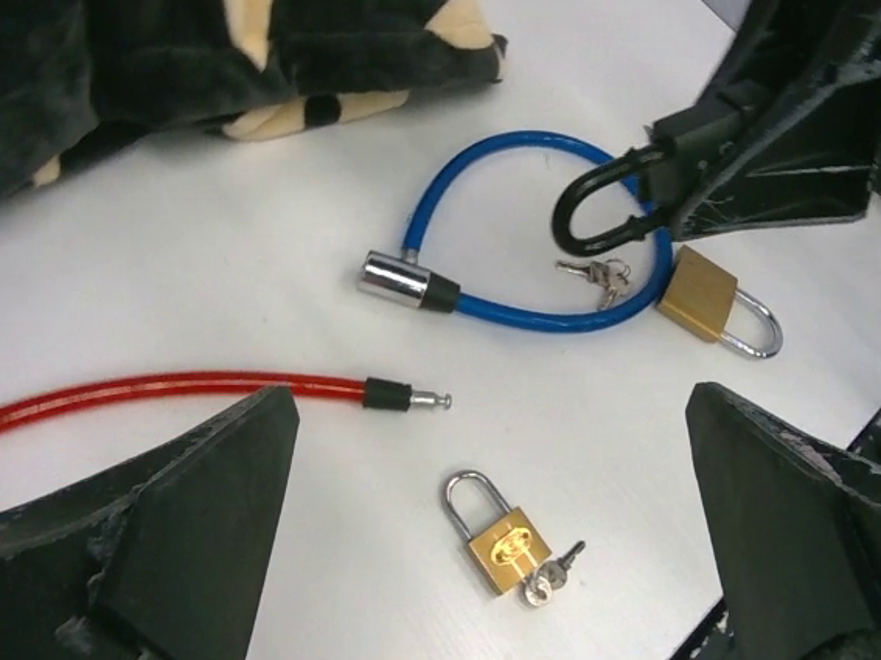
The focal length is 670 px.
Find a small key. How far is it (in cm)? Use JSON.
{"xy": [552, 572], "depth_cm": 36.2}
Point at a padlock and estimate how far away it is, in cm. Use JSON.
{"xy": [507, 548], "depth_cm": 35.2}
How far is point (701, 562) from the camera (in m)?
0.397
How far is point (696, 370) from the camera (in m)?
0.473
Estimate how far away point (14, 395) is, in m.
0.319
